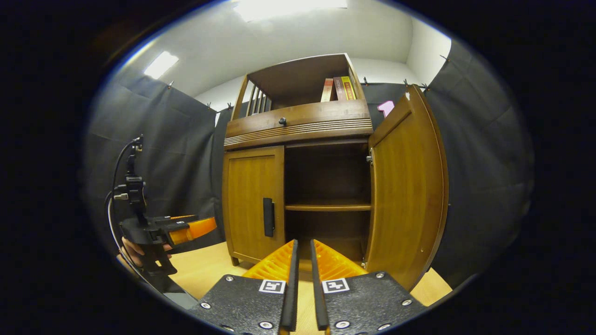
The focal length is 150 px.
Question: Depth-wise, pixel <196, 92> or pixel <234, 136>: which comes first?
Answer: pixel <234, 136>

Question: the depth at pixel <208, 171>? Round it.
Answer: 119 cm

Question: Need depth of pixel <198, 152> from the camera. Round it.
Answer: 109 cm

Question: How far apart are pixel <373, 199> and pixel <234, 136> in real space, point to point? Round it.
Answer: 58 cm

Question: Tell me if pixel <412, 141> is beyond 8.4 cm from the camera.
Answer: yep

